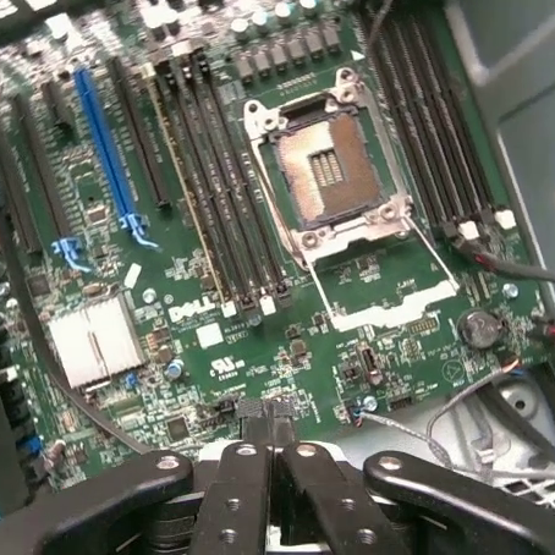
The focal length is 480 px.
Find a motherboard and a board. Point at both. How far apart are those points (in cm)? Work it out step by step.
Motherboard: pixel (240, 158), depth ≈ 27.6 cm
Board: pixel (289, 353), depth ≈ 28.0 cm
Gap in the image plane ≈ 11.6 cm
Depth gap = 28.0 − 27.6 = 0.4 cm
Distance = √(gap in the image plane² + depth gap²) = √(11.6² + 0.4²) = 11.6 cm
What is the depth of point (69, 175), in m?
0.287
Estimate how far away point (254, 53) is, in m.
0.280
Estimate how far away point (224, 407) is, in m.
0.277
